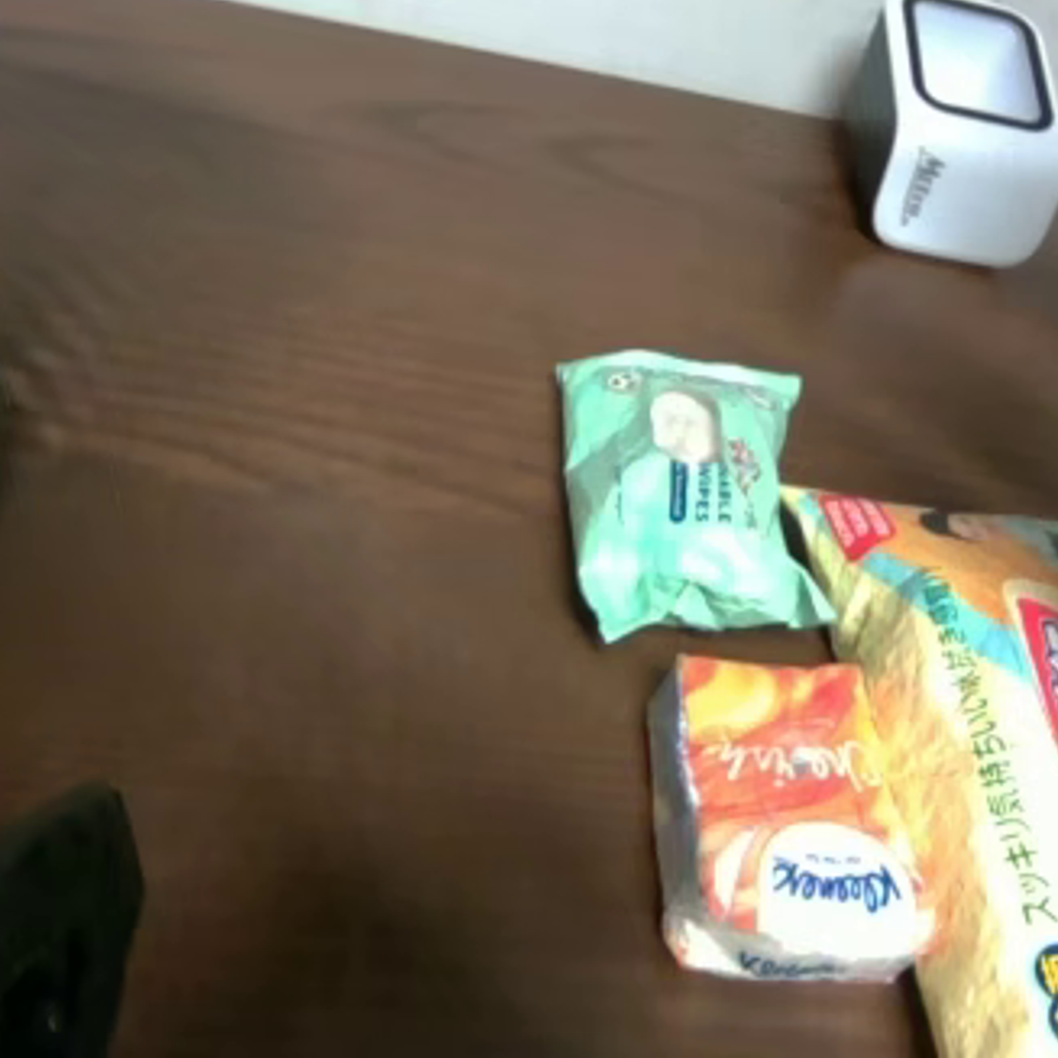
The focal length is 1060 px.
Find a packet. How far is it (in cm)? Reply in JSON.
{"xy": [1001, 632], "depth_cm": 25.8}
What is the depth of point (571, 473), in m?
0.324
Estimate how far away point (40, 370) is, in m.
0.316
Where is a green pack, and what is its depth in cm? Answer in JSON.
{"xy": [677, 422], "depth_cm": 31.9}
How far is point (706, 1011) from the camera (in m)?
0.228
